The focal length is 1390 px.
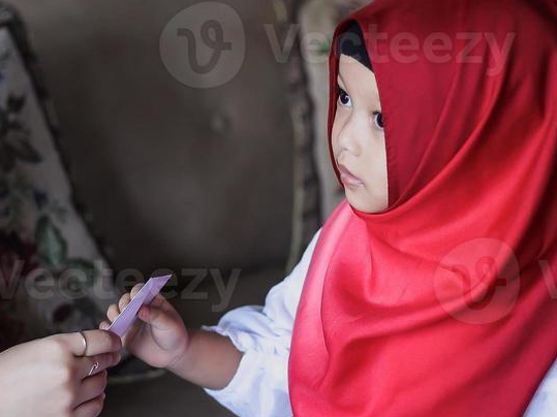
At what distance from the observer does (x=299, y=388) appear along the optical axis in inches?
58.9

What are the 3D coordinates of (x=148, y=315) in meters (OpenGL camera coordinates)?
(-0.14, -0.11, -1.47)

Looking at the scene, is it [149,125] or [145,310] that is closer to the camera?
[145,310]

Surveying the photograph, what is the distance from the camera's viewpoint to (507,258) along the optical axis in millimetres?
1350

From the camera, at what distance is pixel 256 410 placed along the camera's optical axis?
157cm

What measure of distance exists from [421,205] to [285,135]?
3.17 ft

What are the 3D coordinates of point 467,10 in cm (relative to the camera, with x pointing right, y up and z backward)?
(18, 19, -135)

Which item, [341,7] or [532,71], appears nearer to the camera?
[532,71]

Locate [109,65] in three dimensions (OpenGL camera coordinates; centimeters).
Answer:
(-26, 22, -218)

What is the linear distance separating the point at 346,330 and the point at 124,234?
31.1 inches

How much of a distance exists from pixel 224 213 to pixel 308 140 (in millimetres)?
179

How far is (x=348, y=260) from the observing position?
1.48 m

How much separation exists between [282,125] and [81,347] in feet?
3.37

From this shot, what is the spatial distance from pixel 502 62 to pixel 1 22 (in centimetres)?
88

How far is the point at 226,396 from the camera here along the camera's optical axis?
1.56m

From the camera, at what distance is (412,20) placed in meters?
1.35

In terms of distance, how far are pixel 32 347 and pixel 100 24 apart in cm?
94

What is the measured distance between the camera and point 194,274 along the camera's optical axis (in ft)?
7.32

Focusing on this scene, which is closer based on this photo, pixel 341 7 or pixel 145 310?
pixel 145 310

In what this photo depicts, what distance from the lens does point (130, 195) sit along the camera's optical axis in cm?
217

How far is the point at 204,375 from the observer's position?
5.00ft
